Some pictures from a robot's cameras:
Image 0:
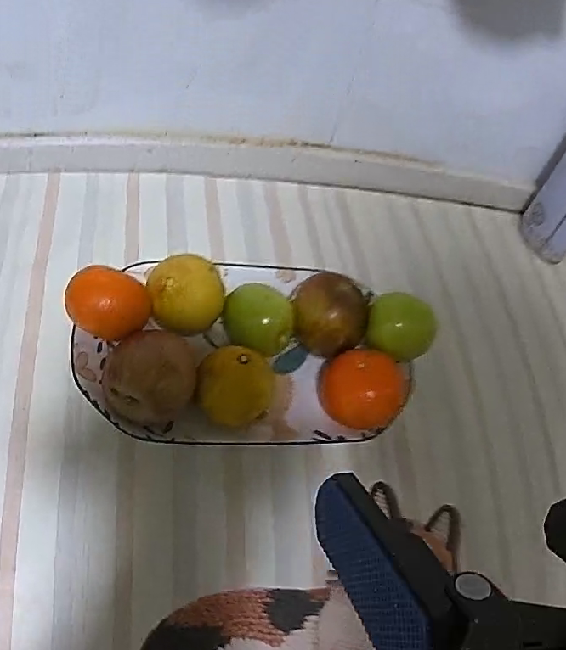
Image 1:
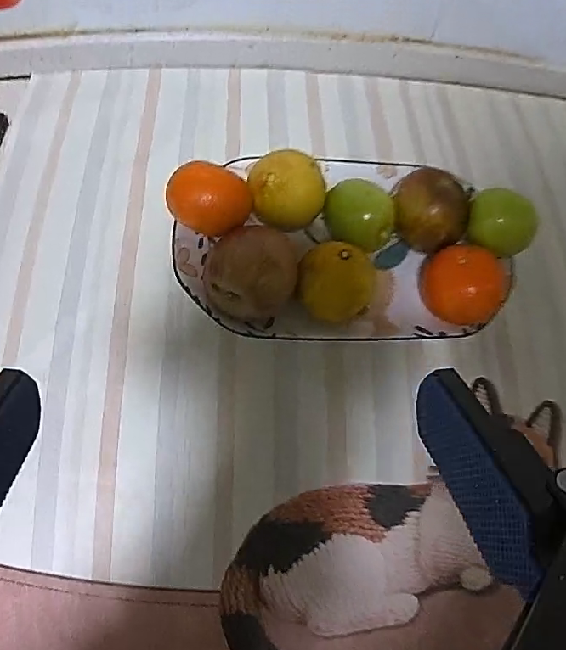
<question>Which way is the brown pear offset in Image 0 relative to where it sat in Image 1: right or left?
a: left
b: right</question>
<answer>a</answer>
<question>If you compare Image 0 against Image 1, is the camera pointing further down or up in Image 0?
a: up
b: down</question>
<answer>a</answer>
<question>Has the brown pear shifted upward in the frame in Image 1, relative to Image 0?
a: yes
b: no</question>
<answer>a</answer>
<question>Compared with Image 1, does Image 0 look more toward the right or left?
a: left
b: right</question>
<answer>b</answer>
